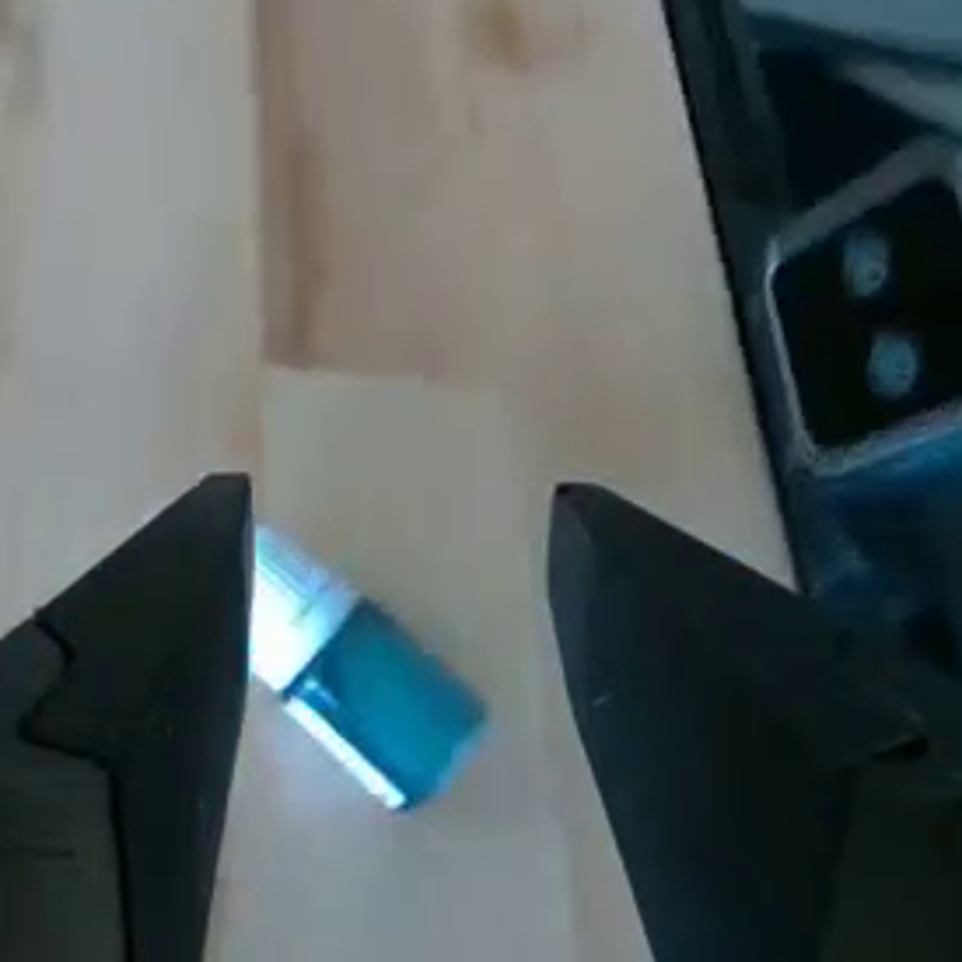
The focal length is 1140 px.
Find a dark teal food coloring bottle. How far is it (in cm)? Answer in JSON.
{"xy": [369, 694], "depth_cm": 14.9}
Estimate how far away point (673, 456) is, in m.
0.20
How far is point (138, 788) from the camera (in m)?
0.06
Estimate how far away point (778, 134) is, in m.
0.24
